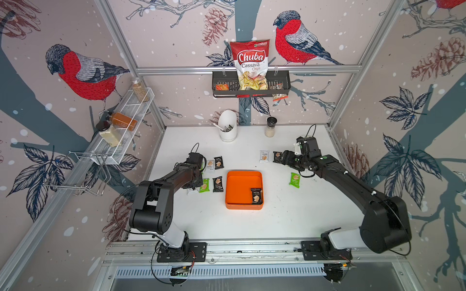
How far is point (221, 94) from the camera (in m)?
0.913
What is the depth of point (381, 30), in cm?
79.2
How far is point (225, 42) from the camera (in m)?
0.872
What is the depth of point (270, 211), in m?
0.859
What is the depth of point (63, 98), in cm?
59.1
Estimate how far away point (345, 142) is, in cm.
112.6
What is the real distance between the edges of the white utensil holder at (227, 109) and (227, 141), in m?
0.196
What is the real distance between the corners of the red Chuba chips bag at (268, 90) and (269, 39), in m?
0.225
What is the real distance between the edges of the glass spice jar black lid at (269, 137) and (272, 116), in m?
0.135
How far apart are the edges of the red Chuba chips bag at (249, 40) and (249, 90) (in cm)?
22.0
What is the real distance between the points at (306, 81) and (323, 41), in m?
0.226
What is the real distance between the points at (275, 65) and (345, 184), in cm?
67.4
